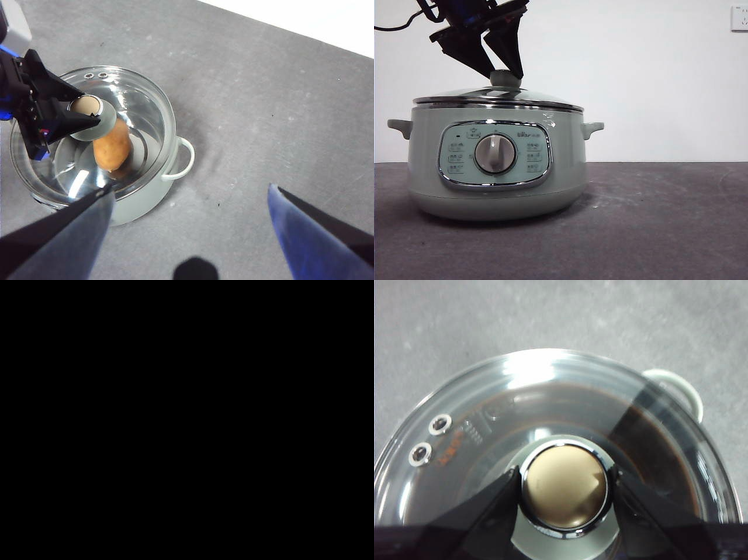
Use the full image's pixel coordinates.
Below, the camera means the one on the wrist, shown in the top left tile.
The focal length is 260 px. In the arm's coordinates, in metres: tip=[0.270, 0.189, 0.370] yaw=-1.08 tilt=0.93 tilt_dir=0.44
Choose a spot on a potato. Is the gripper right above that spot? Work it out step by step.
Potato: pixel (111, 147)
Where the gripper would land: (176, 269)
Offset right in the picture ≈ -0.111 m
Offset up in the picture ≈ 0.162 m
Picture right, in the arm's axes = (cos(yaw), sin(yaw)) = (cos(-1.08), sin(-1.08)) = (0.471, -0.882)
Picture up, in the arm's axes = (-sin(yaw), cos(yaw)) = (0.882, 0.471)
Move = offset right × picture right + offset up × picture up = -0.111 × (0.471, -0.882) + 0.162 × (0.882, 0.471) = (0.091, 0.174) m
Target = tip + move = (0.270, 0.189) + (0.091, 0.174) = (0.361, 0.363) m
Distance to move = √(0.091² + 0.174²) = 0.196 m
Lined up (within 0.02 m)? 0.196 ≥ 0.02, so no
